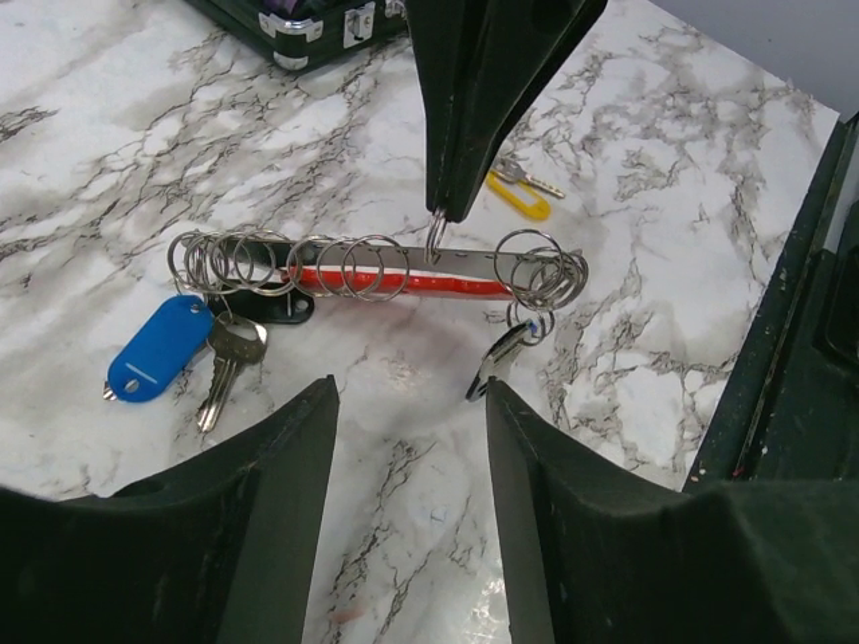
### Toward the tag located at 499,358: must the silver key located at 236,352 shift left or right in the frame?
right

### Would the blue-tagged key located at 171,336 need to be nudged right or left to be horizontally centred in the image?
right

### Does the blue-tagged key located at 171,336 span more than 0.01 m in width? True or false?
true

